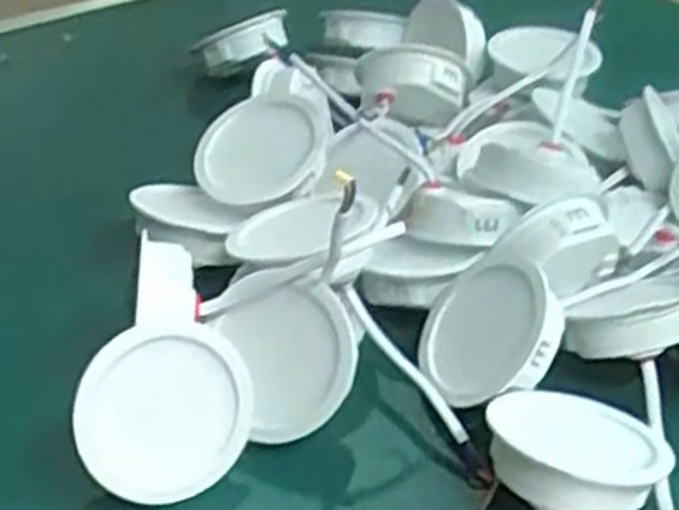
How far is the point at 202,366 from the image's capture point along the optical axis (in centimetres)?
40.2

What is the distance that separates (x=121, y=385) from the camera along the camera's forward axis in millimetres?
381

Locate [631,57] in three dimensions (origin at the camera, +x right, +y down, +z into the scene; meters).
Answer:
(0.290, -0.196, 1.002)

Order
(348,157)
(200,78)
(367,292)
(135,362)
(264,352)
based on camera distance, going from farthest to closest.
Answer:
(200,78)
(348,157)
(367,292)
(264,352)
(135,362)

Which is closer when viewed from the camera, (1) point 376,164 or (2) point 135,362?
(2) point 135,362

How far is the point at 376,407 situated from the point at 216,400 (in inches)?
3.06

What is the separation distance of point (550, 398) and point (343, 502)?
9.7cm

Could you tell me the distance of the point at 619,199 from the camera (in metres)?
0.548

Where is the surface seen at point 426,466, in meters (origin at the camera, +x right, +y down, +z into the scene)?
(0.037, 0.090, 0.422)

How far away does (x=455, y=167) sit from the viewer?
0.572 metres

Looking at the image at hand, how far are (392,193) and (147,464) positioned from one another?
0.188 m

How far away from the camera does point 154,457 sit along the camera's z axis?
0.391 meters

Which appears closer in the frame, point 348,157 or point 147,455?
point 147,455

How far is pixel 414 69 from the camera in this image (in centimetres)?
56.4

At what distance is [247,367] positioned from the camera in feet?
1.379

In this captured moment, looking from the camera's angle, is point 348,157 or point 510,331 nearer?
point 510,331

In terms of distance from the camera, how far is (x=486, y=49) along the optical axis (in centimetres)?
64.1

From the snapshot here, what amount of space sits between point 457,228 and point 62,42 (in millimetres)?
422

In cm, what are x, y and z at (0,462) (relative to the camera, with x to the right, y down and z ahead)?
(-14.1, 8.7, 41.5)

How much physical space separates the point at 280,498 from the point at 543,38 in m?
0.382

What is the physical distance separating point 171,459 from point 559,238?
0.635 feet

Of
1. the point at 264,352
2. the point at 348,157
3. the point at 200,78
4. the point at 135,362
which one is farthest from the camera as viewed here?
the point at 200,78

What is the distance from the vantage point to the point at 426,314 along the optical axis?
0.467m
